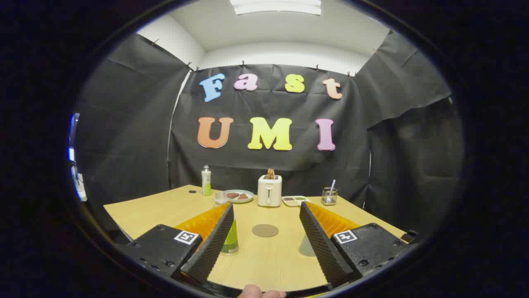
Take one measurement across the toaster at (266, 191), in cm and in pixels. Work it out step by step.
Real size ≈ 11.7 cm
Endpoints: (258, 191), (281, 191)
Size in pixels = 281 - 258 = 23 px
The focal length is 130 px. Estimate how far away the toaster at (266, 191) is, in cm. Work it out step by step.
Depth = focal length · real size / size in pixels = 130 · 11.7 / 23 = 66.1 cm
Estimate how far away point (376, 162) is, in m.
0.87
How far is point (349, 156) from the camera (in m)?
0.99
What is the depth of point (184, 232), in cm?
6.2
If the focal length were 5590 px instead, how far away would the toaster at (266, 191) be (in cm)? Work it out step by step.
Depth = focal length · real size / size in pixels = 5590 · 11.7 / 23 = 2843.6 cm
